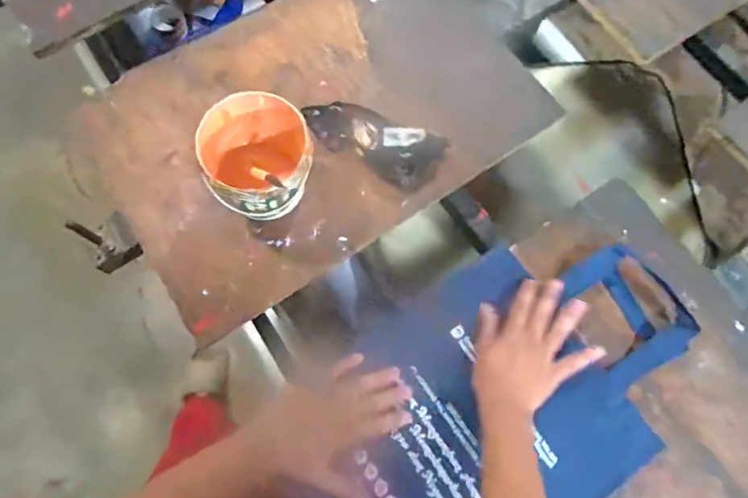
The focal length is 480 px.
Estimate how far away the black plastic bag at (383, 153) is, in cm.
64.7
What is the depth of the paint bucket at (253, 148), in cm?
58.5
